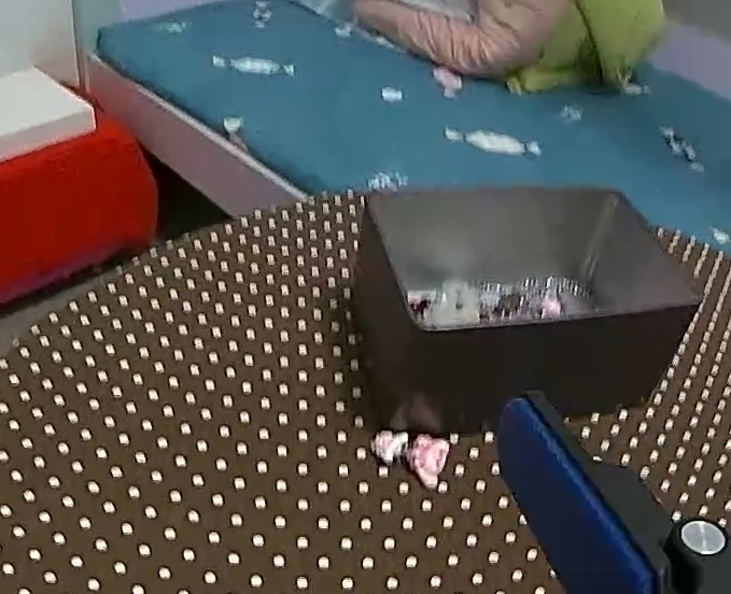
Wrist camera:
How long would a straight line from the surface at <382, 139> to the surface at <616, 27> be? In cm, please. Tell me briefly.
Around 62.6 centimeters, point to point.
Which would the camera see as farther away: the surface at <14, 525> or the surface at <165, 90>? Answer in a sentence.
The surface at <165, 90> is further away.
Which is nearer to the camera, would you say: the surface at <50, 342> or the surface at <708, 135>? Answer in a sentence.
The surface at <50, 342> is the nearer one.
